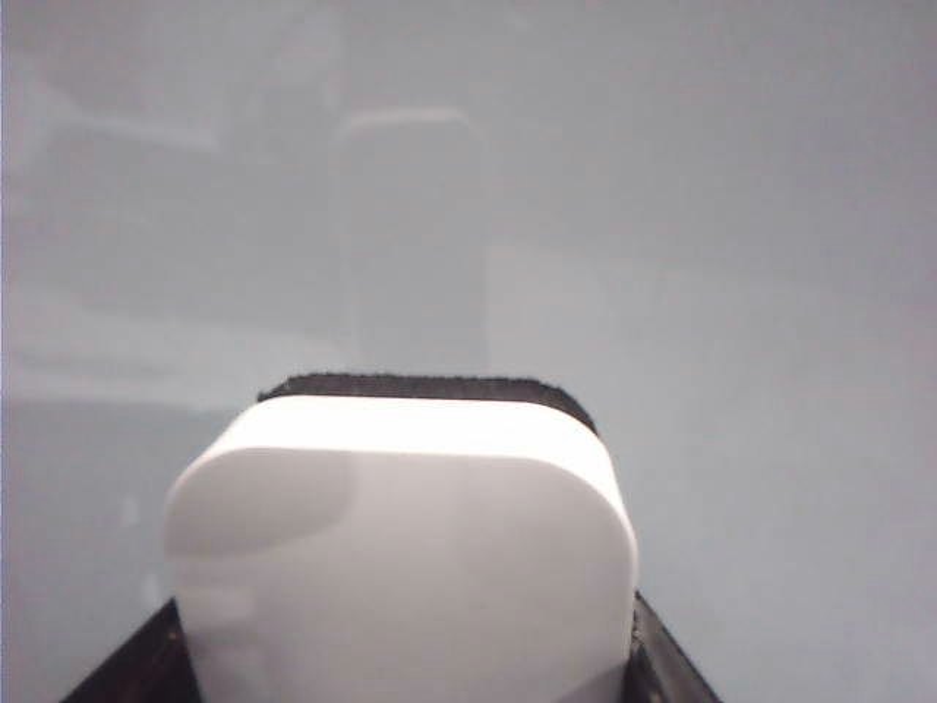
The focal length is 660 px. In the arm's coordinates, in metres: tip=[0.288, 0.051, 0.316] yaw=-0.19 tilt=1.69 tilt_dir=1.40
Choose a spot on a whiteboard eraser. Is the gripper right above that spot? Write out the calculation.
Whiteboard eraser: pixel (403, 557)
Spot straight below the gripper: (414, 608)
Gap right in the image ~ -0.003 m
Gap up in the image ~ -0.006 m (measured parallel to the ground, though from here the point appears above the landing spot)
Image right, in the arm's axes = (cos(yaw), sin(yaw)) = (cos(-0.19), sin(-0.19)) = (0.982, -0.189)
Image up, in the arm's axes = (-sin(yaw), cos(yaw)) = (0.189, 0.982)
Move = gap right * image right + gap up * image up = -0.003 * (0.982, -0.189) + (-0.006) * (0.189, 0.982) = (-0.004, -0.005) m
New position = tip + move = (0.288, 0.051) + (-0.004, -0.005) = (0.284, 0.046) m
Distance to move = sqrt((-0.004)**2 + (-0.005)**2) = 0.006 m
Lined up (within 0.02 m)? 0.006 < 0.02, so yes
